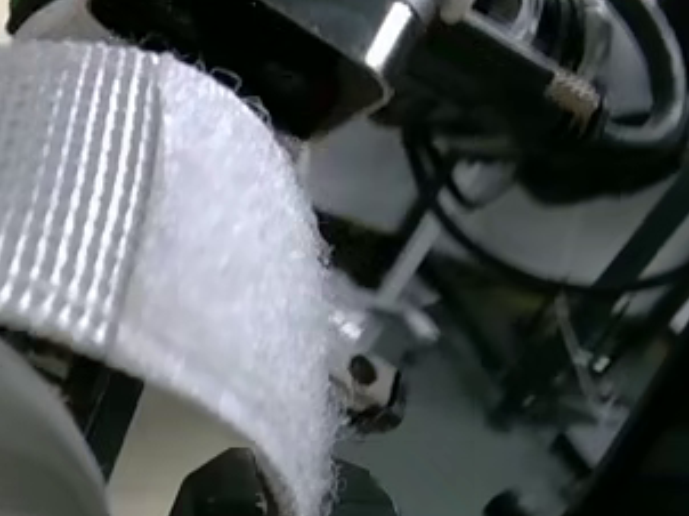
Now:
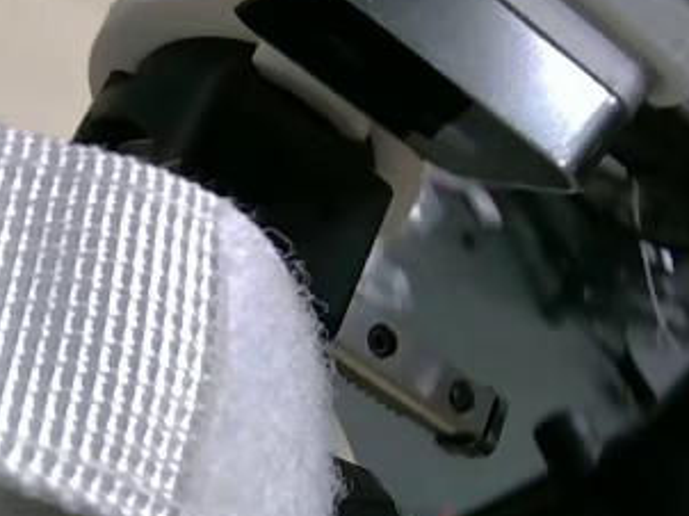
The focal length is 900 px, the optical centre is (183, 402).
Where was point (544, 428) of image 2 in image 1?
[492, 505]
